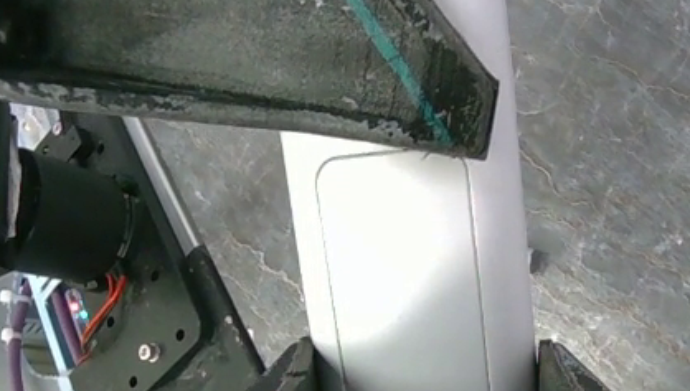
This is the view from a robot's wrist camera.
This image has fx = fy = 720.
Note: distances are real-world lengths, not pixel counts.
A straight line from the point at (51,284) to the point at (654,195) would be 13.8 inches long.
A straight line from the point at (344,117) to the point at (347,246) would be 1.0 inches long.
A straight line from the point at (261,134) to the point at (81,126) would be 5.5 inches long.
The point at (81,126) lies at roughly 18.2 inches from the camera.
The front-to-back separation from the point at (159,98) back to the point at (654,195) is 5.3 inches.
